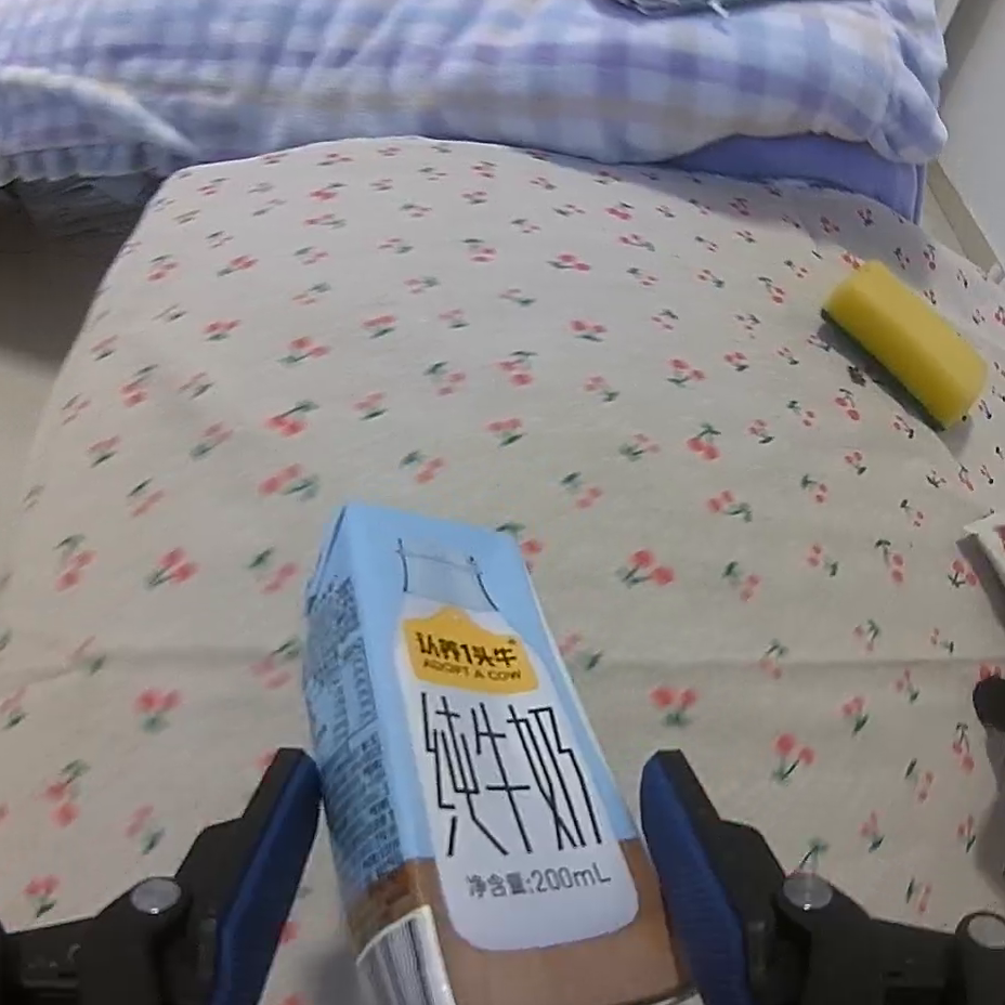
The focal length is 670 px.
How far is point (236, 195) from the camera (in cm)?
29.0
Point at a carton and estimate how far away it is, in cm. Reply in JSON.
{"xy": [501, 897], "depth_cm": 8.4}
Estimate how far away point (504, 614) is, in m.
0.122
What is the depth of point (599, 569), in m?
0.207
